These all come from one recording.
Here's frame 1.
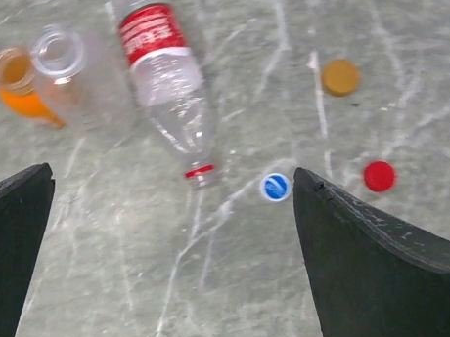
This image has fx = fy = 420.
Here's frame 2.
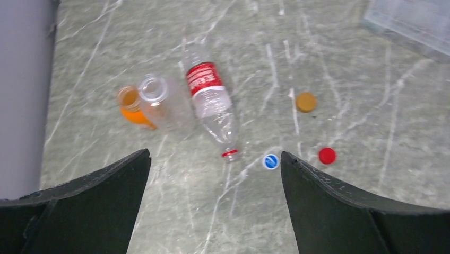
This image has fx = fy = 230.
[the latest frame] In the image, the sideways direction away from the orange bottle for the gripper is right.
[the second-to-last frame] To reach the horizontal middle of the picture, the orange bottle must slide right.
